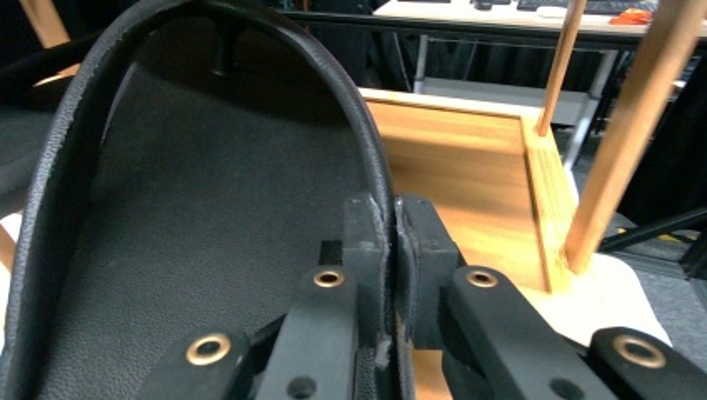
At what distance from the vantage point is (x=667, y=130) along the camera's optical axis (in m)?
1.19

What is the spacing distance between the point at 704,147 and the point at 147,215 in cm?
152.2

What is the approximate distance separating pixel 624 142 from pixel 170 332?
0.511ft

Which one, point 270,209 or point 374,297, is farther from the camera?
point 270,209

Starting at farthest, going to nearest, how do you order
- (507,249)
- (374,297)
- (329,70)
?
(507,249)
(329,70)
(374,297)

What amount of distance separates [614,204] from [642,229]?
1.45 m

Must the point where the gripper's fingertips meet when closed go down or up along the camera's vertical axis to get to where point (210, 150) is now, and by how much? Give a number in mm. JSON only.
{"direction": "up", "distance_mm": 29}

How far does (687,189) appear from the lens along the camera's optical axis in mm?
1172

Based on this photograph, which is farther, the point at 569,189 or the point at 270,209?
the point at 569,189

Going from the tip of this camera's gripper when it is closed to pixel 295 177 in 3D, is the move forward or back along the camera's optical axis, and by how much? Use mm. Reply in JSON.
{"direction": "forward", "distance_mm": 39}

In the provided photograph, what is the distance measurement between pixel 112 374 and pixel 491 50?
2100 millimetres

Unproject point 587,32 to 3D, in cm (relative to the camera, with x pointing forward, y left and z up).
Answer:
(98.4, -64.3, 45.8)

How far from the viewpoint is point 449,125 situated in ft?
0.93

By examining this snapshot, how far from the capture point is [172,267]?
0.403 feet

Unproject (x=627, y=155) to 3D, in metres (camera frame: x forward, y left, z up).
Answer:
(0.122, -0.093, 0.015)

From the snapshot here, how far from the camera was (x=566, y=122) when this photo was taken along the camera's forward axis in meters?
1.67

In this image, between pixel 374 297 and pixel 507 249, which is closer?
pixel 374 297

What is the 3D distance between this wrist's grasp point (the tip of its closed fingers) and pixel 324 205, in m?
0.03

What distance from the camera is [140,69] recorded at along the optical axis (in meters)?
0.17

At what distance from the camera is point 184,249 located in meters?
0.13

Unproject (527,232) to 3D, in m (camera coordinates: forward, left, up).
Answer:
(0.181, -0.088, -0.016)

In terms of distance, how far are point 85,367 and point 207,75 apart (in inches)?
5.15

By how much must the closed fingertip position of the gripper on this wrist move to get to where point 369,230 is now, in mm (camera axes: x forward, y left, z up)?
(-30, 5, -1)

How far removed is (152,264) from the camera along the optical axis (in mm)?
124

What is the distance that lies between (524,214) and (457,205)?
35 mm

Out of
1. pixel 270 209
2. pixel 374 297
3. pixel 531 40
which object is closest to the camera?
pixel 374 297

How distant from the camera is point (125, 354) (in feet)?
0.32
